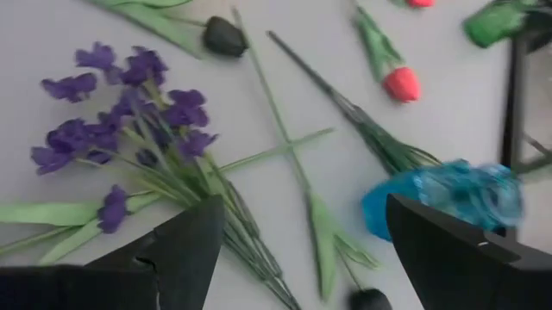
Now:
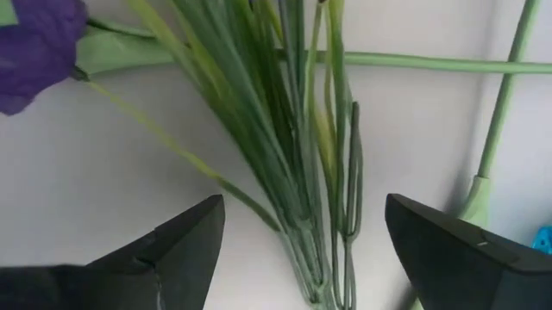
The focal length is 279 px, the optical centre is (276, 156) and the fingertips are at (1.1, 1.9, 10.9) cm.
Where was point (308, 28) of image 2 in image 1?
[202, 166]
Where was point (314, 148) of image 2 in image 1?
[225, 206]
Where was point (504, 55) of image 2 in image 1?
[283, 142]
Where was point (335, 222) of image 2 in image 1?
[250, 233]
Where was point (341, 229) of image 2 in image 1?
[254, 236]
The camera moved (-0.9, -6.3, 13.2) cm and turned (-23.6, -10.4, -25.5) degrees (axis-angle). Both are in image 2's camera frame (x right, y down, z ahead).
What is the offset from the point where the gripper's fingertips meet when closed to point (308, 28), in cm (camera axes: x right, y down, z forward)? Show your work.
In image 1: (202, 166)
Lens distortion: small, but the point shifts too little to triangulate reliably
Depth by eye ≈ 8.9 cm
Right of the camera = (x - centre x) × depth / focal length = (308 - 276) × 8.9 / 279 = 1.0 cm
Down from the camera = (y - centre y) × depth / focal length = (28 - 156) × 8.9 / 279 = -4.1 cm
From the fingertips = (right, down, depth) - fingertips = (1.0, -4.1, 8.9) - (1.1, 1.9, 10.9) = (-0.1, -6.0, -2.0) cm
Is that point where the fingertips would close? no
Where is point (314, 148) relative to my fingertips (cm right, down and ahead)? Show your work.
In image 1: (225, 206)
Lens distortion: small
Corrected for the turn = (225, 206) rotated by (23.6, 10.4, 25.5) degrees = (284, 77)
Parallax in y = 77 - 148 = -71 px
Pixels from centre = 77 - 156 = -79 px
Depth = (focal length × move down - pixels from centre × move ahead) / parallax = (279 × (-6.3) - (-79) × 13.2) / (-71) = (-1757.7 - (-1042.8)) / (-71) = -714.9 / (-71) = 10.1 cm
Right of the camera = (x - centre x) × depth / focal length = (314 - 276) × 10.1 / 279 = 1.4 cm
Down from the camera = (y - centre y) × depth / focal length = (148 - 156) × 10.1 / 279 = -0.3 cm
From the fingertips = (right, down, depth) - fingertips = (1.4, -0.3, 10.1) - (1.1, 1.9, 10.9) = (0.3, -2.2, -0.8) cm
Is that point where the fingertips would close? no
